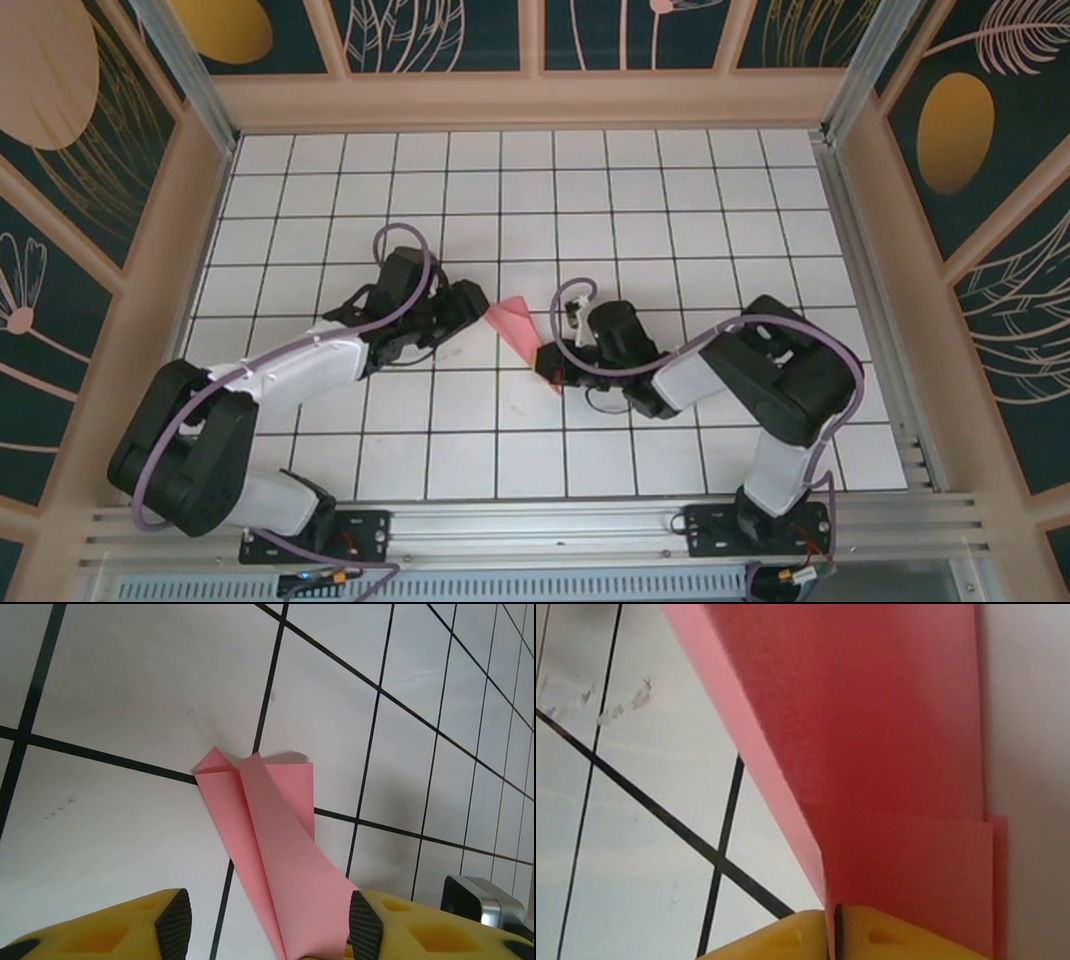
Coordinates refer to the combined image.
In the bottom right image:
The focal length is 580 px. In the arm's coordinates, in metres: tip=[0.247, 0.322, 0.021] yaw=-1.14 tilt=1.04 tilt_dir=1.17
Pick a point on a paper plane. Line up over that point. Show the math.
Paper plane: at (825, 620)
Spot straight below the gripper: (882, 935)
Offset right in the image ≈ 0.006 m (measured parallel to the ground, though from here the point appears left of the landing spot)
Offset up in the image ≈ 0.051 m
Image right, in the arm's axes = (cos(yaw), sin(yaw)) = (cos(-1.14), sin(-1.14)) = (0.418, -0.909)
Image up, in the arm's axes = (-sin(yaw), cos(yaw)) = (0.909, 0.418)
Move = offset right · image right + offset up · image up = 0.006 · (0.418, -0.909) + 0.051 · (0.909, 0.418) = (0.049, 0.016) m
New position = tip + move = (0.247, 0.322) + (0.049, 0.016) = (0.296, 0.338) m
Length of the move = √(0.049² + 0.016²) = 0.052 m
Lined up before the move (within 0.02 m)? 0.052 ≥ 0.02, so no
